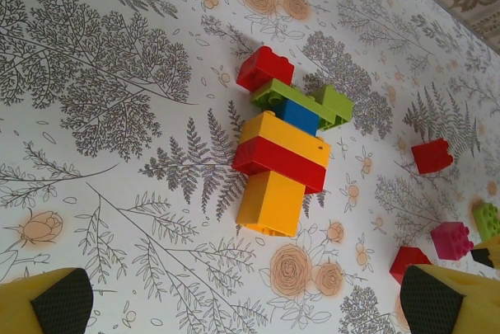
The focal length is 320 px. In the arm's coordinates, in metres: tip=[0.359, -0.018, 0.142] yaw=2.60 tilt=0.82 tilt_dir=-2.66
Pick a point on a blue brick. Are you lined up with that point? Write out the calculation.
Blue brick: pixel (288, 110)
Spot straight below the gripper: (147, 259)
Offset right in the image ≈ 0.090 m
Offset up in the image ≈ 0.104 m
Image right, in the arm's axes = (cos(yaw), sin(yaw)) = (cos(2.60), sin(2.60)) = (-0.857, 0.516)
Image up, in the arm's axes = (-sin(yaw), cos(yaw)) = (-0.516, -0.857)
Move = offset right × image right + offset up × image up = 0.090 × (-0.857, 0.516) + 0.104 × (-0.516, -0.857) = (-0.131, -0.043) m
New position = tip + move = (0.359, -0.018) + (-0.131, -0.043) = (0.228, -0.061) m
Length of the move = √((-0.131)² + (-0.043)²) = 0.138 m
Lined up (within 0.02 m)? 0.138 ≥ 0.02, so no
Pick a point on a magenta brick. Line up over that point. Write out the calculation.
Magenta brick: pixel (453, 244)
Spot straight below the gripper: (147, 259)
Offset right in the image ≈ 0.305 m
Offset up in the image ≈ 0.003 m
Image right, in the arm's axes = (cos(yaw), sin(yaw)) = (cos(2.60), sin(2.60)) = (-0.857, 0.516)
Image up, in the arm's axes = (-sin(yaw), cos(yaw)) = (-0.516, -0.857)
Move = offset right × image right + offset up × image up = 0.305 × (-0.857, 0.516) + 0.003 × (-0.516, -0.857) = (-0.263, 0.155) m
New position = tip + move = (0.359, -0.018) + (-0.263, 0.155) = (0.096, 0.137) m
Length of the move = √((-0.263)² + 0.155²) = 0.305 m
Lined up before moving (within 0.02 m)? 0.305 ≥ 0.02, so no
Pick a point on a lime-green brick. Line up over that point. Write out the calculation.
Lime-green brick: pixel (486, 214)
Spot straight below the gripper: (147, 259)
Offset right in the image ≈ 0.400 m
Offset up in the image ≈ 0.037 m
Image right, in the arm's axes = (cos(yaw), sin(yaw)) = (cos(2.60), sin(2.60)) = (-0.857, 0.516)
Image up, in the arm's axes = (-sin(yaw), cos(yaw)) = (-0.516, -0.857)
Move = offset right × image right + offset up × image up = 0.400 × (-0.857, 0.516) + 0.037 × (-0.516, -0.857) = (-0.362, 0.175) m
New position = tip + move = (0.359, -0.018) + (-0.362, 0.175) = (-0.003, 0.157) m
Length of the move = √((-0.362)² + 0.175²) = 0.402 m
Lined up before moving (within 0.02 m)? 0.402 ≥ 0.02, so no
